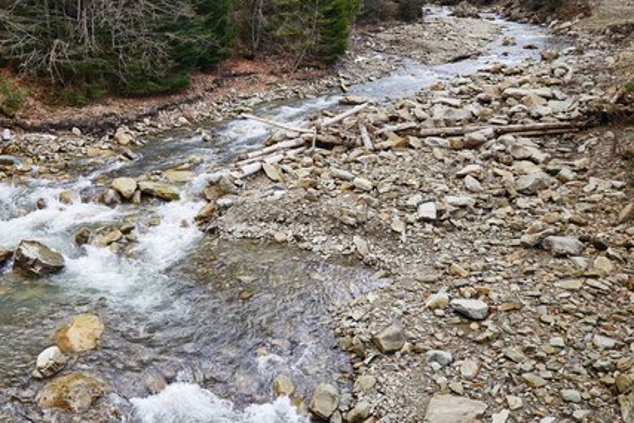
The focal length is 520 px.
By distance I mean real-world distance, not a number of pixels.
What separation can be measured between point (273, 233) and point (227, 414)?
4.08 meters

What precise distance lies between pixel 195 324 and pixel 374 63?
2012cm

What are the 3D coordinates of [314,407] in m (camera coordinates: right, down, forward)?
(-0.06, 2.18, 6.01)

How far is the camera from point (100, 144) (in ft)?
47.1

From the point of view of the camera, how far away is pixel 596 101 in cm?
1363

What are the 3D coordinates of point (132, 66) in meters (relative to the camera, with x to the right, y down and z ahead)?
(-6.09, -4.81, 16.31)

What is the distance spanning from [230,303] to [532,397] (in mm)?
4114

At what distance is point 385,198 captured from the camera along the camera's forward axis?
34.6 feet

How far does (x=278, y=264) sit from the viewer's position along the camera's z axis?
28.9 feet

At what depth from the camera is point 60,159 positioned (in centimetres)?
1310

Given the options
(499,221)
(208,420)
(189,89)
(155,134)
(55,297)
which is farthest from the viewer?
(189,89)

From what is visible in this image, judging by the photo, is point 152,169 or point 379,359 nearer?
point 379,359

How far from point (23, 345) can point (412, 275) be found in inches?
222

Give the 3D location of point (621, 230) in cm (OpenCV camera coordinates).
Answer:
(455, 26, 845)

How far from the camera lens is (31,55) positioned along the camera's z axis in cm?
1457

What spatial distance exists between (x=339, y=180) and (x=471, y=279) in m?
4.31

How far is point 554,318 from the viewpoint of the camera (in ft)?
22.5

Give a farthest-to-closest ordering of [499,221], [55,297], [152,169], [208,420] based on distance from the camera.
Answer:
[152,169], [499,221], [55,297], [208,420]

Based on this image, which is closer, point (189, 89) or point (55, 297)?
point (55, 297)

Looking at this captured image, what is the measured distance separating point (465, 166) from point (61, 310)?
8401 mm

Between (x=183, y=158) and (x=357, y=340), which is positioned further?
(x=183, y=158)

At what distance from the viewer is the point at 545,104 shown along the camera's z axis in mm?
14540

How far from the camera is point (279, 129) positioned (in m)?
15.0
